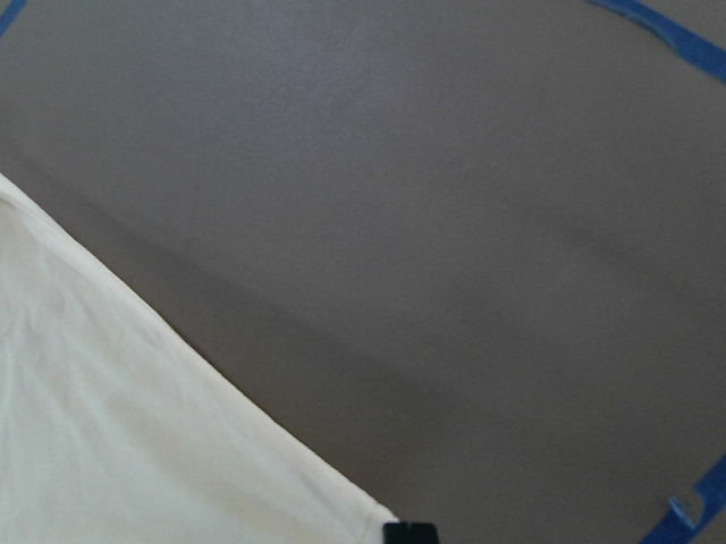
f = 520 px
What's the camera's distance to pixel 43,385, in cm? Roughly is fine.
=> 25 centimeters.
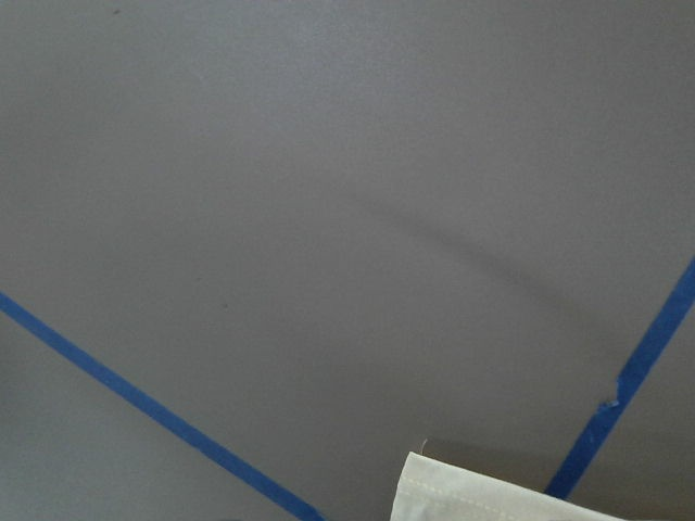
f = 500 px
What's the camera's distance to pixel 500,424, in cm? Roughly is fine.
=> 24 centimeters.
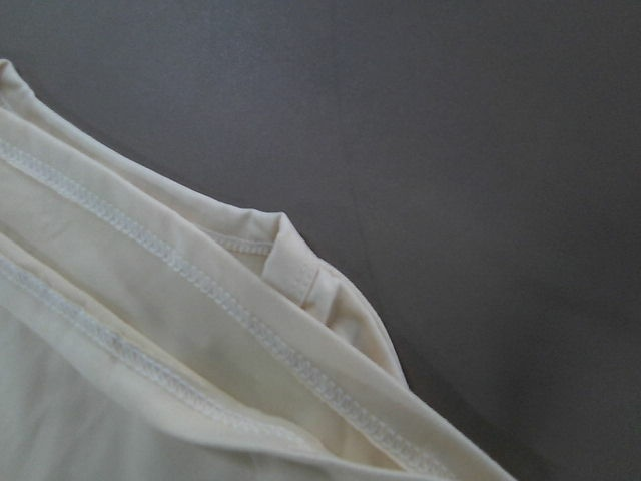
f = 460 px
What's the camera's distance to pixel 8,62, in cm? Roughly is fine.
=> 20 centimeters.
